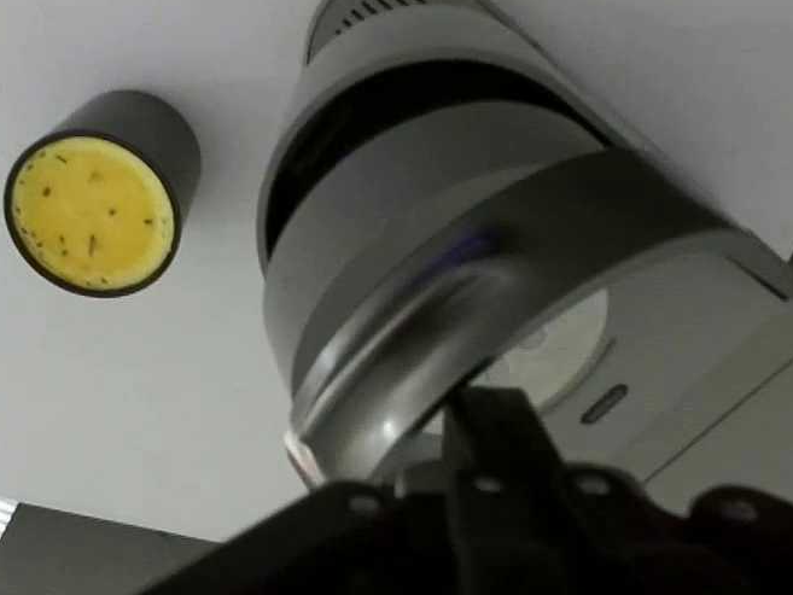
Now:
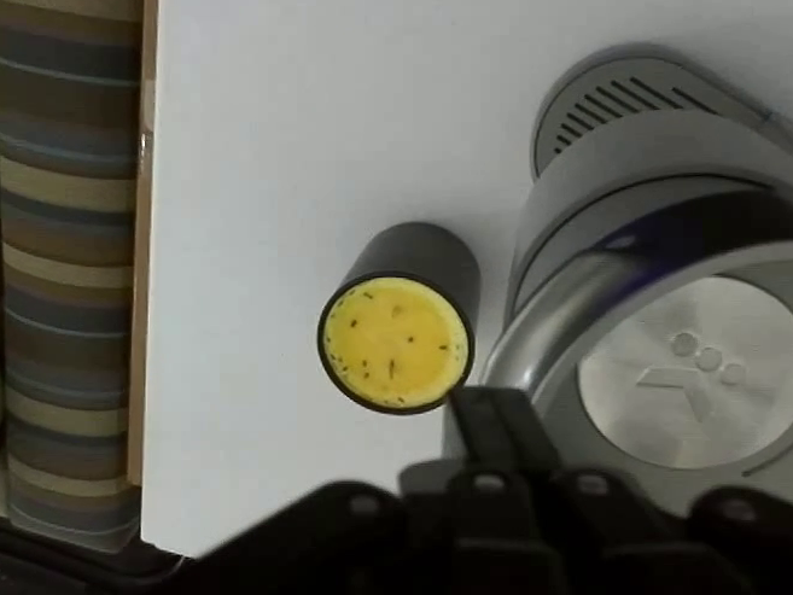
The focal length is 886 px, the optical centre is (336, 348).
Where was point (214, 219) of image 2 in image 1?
out of view
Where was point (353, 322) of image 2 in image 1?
[45, 191]
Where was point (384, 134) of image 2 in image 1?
out of view
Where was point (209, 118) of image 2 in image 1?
out of view
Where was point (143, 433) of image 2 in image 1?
out of view
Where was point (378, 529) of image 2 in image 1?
on the gripper
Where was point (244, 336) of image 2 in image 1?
out of view
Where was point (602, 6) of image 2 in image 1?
out of view
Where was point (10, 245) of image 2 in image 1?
out of view
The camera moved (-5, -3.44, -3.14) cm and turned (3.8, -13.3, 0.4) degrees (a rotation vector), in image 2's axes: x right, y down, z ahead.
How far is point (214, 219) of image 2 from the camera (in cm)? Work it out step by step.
Match in image 1: out of view, so can't triangulate
Depth ≈ 61.0 cm
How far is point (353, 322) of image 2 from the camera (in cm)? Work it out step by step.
Match in image 1: (45, 191)
Lens distortion: small
Without the rotation = (45, 191) rotated by (-3.8, 13.3, -0.4) degrees = (261, 258)
Parallax in x = 261 − 353 = -92 px
Pixels from centre = 261 − 336 = -75 px
Depth = (focal length × move right − pixels from centre × move ahead) ÷ parallax = (886 × (-5) − (-75) × (-3.14)) ÷ (-92) = (-4430 − 235.5) ÷ (-92) = -4665.5 ÷ (-92) = 50.7 cm
